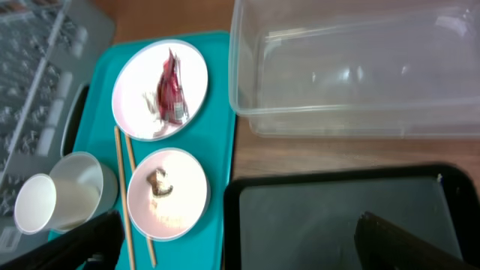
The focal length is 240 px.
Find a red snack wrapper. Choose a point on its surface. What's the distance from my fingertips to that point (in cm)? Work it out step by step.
Where the fingertips would meet: at (237, 223), depth ≈ 9.5 cm
Red snack wrapper: at (172, 105), depth ≈ 40.2 cm
Ahead = object depth - fingertip depth = 40.2 - 9.5 = 30.7 cm
Right of the fingertips ≈ -10.7 cm
Down from the fingertips ≈ -8.2 cm
Distance = √(ahead² + right² + down²) = √(30.7² + (-10.7)² + (-8.2)²) = 33.5 cm
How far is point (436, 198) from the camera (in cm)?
27.8
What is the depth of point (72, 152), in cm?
43.7
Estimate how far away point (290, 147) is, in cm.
34.6
